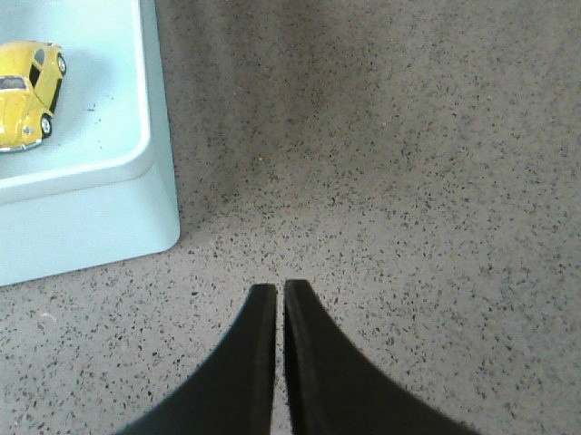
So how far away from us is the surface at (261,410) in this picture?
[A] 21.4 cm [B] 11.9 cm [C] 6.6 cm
C
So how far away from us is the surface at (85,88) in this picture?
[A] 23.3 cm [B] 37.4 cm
B
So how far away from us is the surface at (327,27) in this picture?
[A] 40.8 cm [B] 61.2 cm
A
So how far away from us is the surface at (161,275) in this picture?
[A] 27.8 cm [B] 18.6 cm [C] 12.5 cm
A
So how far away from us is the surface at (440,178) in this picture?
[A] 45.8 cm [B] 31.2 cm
B
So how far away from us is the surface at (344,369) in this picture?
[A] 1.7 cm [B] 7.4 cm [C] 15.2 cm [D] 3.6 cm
B
